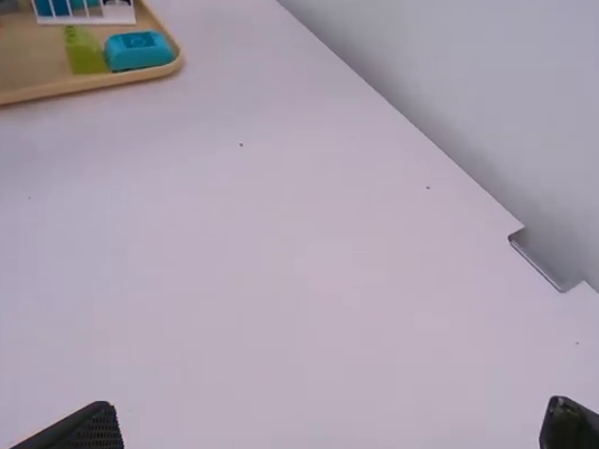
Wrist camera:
- Where does the green block near (84, 50) sit, left or right, with respect to the gripper? Tell me briefly.
- Hmm, left.
- How much farther forward along the gripper's pointing direction is the green block near (84, 50) than the fingertips? Tell me briefly.
- Around 379 mm forward.
- From the hand camera, give the green block near (84, 50)'s vertical offset from the gripper centerline. Tell me briefly.
- Estimate: 73 mm up.
